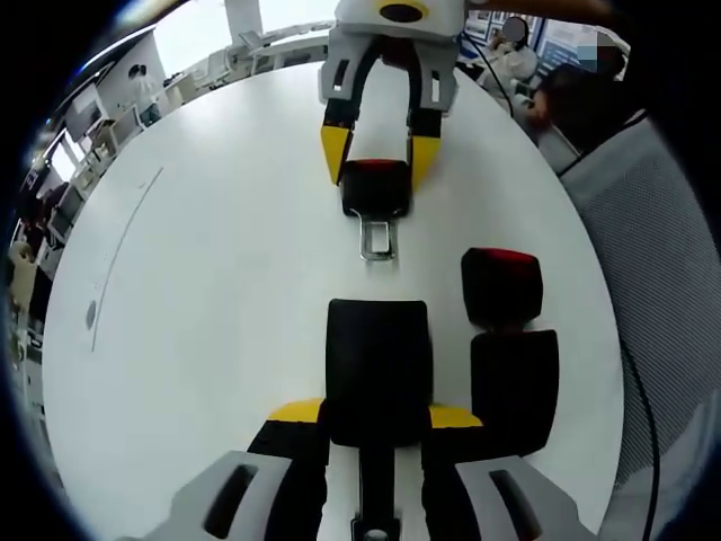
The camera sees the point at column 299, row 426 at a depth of 3.1 in.
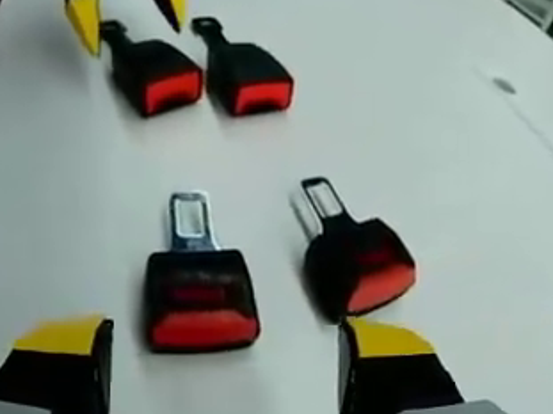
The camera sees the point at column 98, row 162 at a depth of 8.6 in.
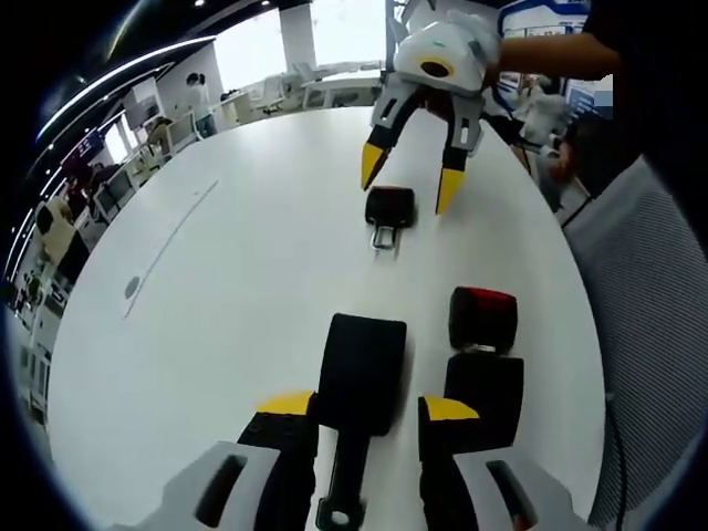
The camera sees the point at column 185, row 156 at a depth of 20.8 in.
